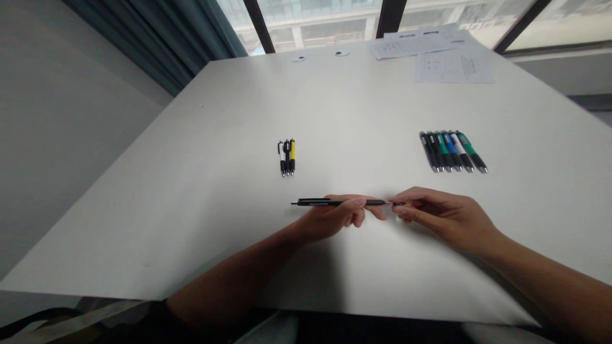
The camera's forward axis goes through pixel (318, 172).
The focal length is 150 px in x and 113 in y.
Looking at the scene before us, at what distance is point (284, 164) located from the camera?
35.0 centimetres

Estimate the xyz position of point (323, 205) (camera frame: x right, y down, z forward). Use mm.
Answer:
(7, 62, 209)

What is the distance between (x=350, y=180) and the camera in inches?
13.20

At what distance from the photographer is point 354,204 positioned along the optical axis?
0.193 m

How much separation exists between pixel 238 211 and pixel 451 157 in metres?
0.461

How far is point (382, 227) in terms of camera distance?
259mm

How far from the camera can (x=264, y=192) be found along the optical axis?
320mm

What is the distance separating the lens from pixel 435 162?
12.13 inches

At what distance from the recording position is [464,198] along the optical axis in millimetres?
183

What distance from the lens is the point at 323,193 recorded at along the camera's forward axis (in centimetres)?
30.2

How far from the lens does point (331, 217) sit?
0.652ft

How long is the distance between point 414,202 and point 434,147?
201 millimetres

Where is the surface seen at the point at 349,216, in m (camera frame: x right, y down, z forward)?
(0.052, 0.101, 0.251)

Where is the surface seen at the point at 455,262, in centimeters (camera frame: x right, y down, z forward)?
(20.2, 17.9, 22.0)

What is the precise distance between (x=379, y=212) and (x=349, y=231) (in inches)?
3.15
